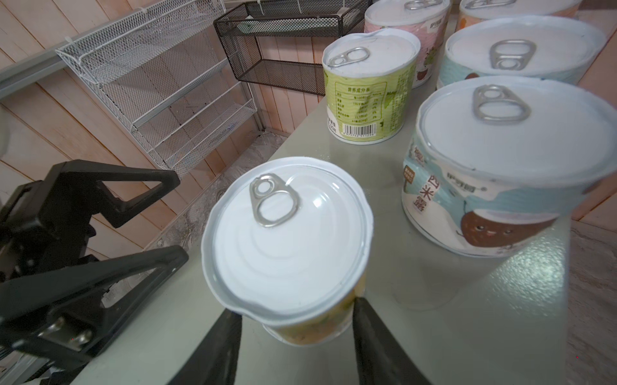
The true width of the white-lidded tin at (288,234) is 72 mm.
